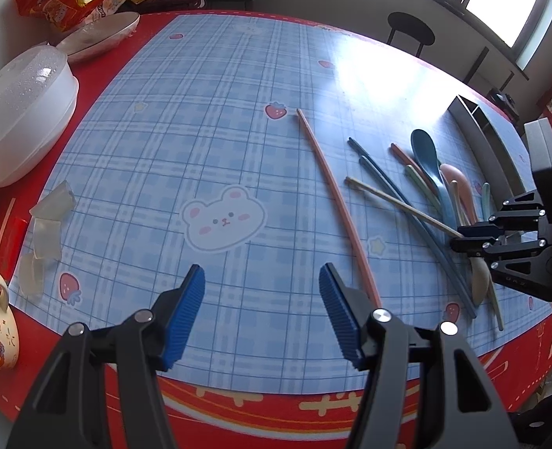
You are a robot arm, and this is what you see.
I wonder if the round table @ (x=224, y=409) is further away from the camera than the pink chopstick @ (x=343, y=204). no
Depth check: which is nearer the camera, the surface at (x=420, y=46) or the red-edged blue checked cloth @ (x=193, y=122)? the red-edged blue checked cloth @ (x=193, y=122)
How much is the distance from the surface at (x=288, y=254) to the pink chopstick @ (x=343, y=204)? 6.8 centimeters
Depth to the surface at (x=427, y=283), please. 19.8 centimeters
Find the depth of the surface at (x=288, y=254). 18.9 centimeters
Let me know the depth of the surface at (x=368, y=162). 23.7 centimeters
